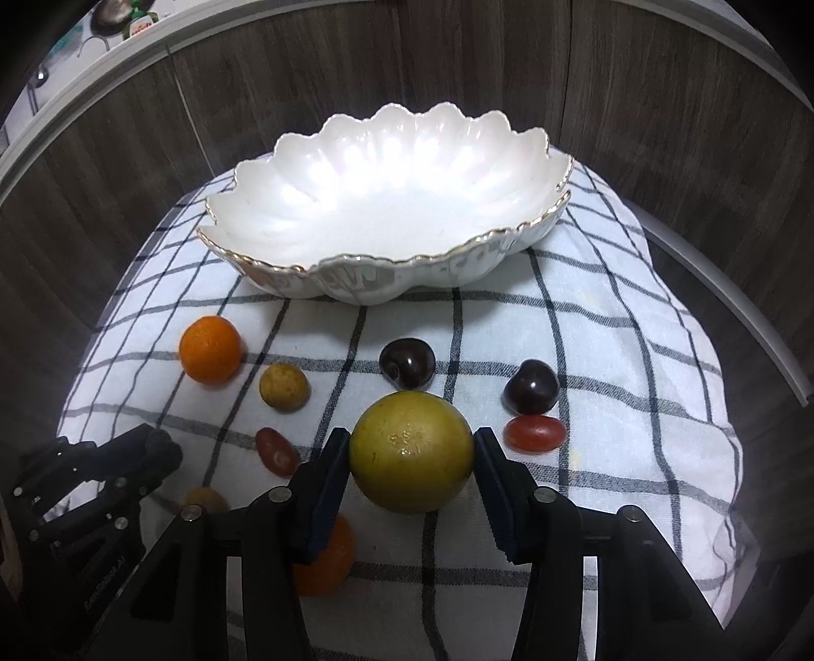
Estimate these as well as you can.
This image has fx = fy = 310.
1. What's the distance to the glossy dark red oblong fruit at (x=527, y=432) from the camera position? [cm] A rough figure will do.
13
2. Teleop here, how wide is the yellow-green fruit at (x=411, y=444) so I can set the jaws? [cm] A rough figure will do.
4
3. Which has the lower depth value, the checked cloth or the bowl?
checked cloth
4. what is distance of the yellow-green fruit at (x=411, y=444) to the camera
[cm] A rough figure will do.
9
